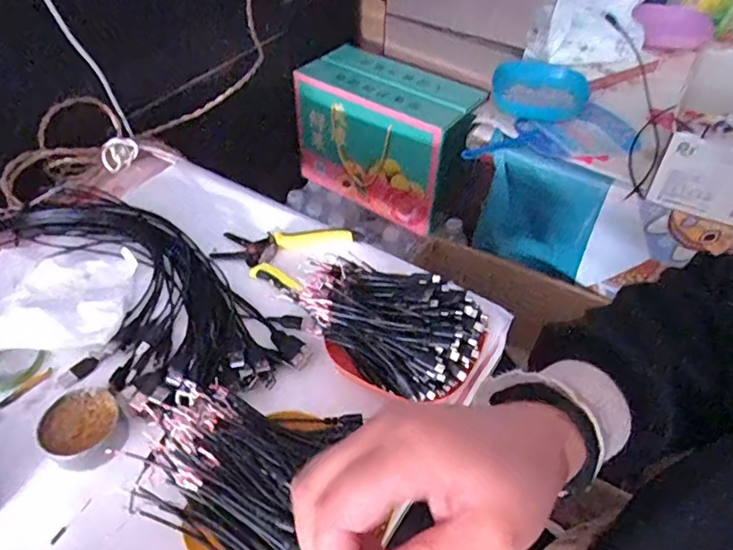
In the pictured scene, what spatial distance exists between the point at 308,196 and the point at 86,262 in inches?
24.07

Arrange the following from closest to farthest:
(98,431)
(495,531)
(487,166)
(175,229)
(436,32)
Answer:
(495,531) < (98,431) < (175,229) < (487,166) < (436,32)

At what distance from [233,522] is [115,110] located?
1.829 ft

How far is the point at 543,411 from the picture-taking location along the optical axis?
0.26 m

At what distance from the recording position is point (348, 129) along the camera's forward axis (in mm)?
1020

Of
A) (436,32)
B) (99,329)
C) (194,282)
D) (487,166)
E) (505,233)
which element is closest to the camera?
(99,329)

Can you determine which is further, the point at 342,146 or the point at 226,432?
the point at 342,146

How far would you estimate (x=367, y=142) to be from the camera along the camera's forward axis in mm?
1008

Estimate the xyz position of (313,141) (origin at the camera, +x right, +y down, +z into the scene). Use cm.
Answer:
(-10.6, -26.7, 110.2)

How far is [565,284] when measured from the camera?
2.776 ft

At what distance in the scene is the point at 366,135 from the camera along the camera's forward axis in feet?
3.28

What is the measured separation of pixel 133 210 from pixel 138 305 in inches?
6.01

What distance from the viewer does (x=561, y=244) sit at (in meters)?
0.83

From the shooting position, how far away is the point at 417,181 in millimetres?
994

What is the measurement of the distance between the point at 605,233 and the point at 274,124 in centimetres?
67.6

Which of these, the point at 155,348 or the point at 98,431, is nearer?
the point at 98,431

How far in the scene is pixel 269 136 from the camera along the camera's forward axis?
3.711ft

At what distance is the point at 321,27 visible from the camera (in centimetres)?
104.0

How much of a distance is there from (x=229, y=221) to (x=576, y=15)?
60.6 cm

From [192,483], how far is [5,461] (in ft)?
0.62

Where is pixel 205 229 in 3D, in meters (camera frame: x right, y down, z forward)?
(-0.192, -0.055, 0.660)

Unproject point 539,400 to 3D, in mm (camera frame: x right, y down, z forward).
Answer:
(84, 61, 268)

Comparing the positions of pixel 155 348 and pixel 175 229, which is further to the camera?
pixel 175 229
